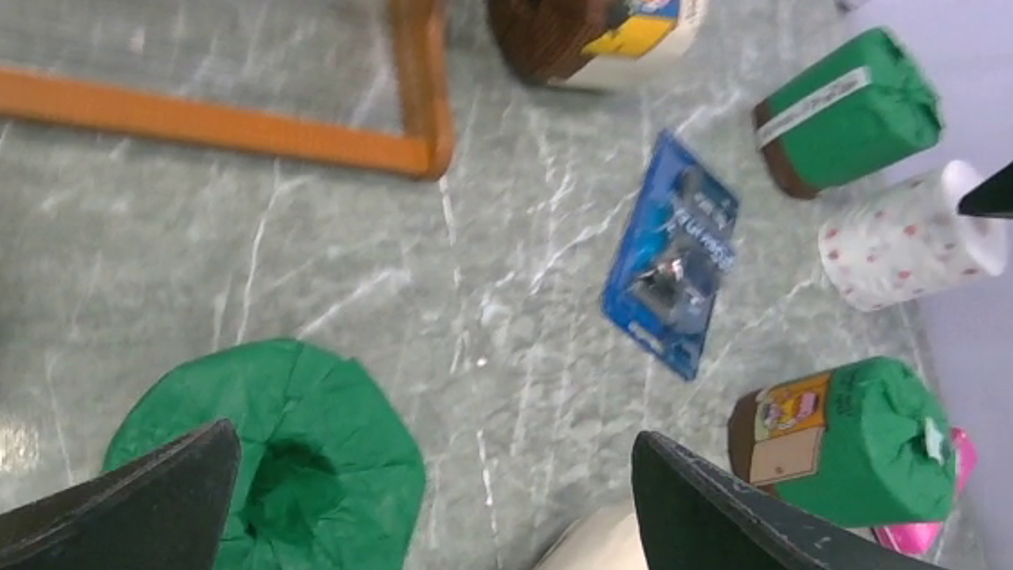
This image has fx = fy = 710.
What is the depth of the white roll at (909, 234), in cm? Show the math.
Real span: about 10.2 cm
Endpoints: (890, 189), (933, 292)
Span in pixels = sqrt((933 - 890)^2 + (292 - 189)^2) = 112 px
Depth = focal length * real span / span in pixels = 710 * 10.2 / 112 = 64.7 cm
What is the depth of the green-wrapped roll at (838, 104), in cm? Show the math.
Real span: about 10.8 cm
Endpoints: (818, 63), (873, 173)
Span in pixels = sqrt((873 - 818)^2 + (173 - 63)^2) = 123 px
Depth = focal length * real span / span in pixels = 710 * 10.8 / 123 = 62.3 cm
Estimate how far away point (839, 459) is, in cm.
45.8
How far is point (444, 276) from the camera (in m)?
0.437
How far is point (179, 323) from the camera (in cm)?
34.7
